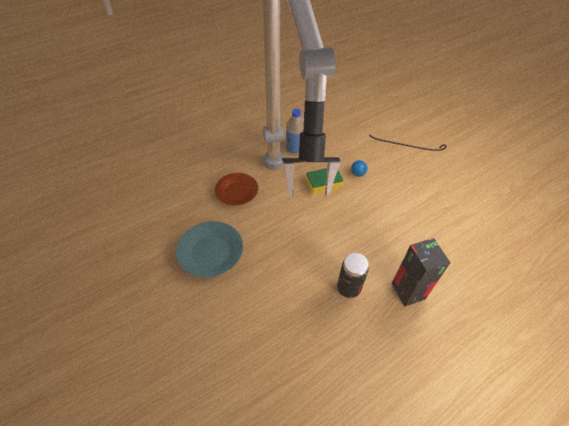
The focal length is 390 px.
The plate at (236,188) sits 4 ft from the camera.
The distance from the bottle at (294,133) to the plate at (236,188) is 1 ft.
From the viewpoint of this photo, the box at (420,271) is 3 ft away.
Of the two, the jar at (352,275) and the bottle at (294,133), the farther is the bottle.
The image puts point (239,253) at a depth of 4 ft.
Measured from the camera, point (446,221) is 4 ft away.
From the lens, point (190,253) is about 4 ft away.
